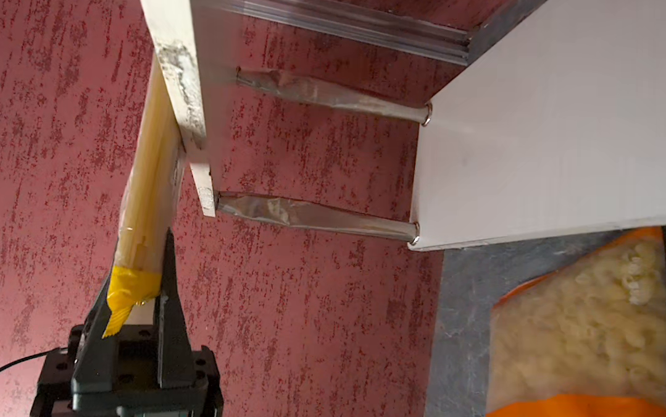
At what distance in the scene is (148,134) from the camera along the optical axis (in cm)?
20.9

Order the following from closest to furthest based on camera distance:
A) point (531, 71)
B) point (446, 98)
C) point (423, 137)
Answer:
1. point (531, 71)
2. point (446, 98)
3. point (423, 137)

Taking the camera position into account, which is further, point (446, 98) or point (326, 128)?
point (326, 128)

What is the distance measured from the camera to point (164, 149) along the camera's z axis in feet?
0.697

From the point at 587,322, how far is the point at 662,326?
0.040m

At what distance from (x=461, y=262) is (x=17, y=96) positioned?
677mm

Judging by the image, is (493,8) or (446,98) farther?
(493,8)

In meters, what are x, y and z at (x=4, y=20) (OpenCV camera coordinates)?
(-0.496, -0.267, 0.570)

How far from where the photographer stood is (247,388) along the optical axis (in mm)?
611

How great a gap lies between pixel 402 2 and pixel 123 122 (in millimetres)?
454

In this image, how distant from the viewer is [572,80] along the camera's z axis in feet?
1.181

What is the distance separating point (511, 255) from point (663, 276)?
0.180 m

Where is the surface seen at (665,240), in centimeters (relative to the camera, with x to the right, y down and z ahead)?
(23.5, 2.3, 33.9)

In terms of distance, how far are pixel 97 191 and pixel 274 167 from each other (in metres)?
0.270

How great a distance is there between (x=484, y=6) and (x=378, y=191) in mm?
291

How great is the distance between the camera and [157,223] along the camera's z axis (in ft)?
0.688

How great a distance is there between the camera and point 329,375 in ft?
2.112

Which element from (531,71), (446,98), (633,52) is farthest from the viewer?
(446,98)

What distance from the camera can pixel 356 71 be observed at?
69.8cm

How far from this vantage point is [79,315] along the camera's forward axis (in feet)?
1.841

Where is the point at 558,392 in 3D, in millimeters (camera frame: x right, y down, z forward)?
(157, 123, 319)

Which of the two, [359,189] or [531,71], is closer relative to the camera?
[531,71]

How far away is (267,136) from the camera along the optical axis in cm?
65.1
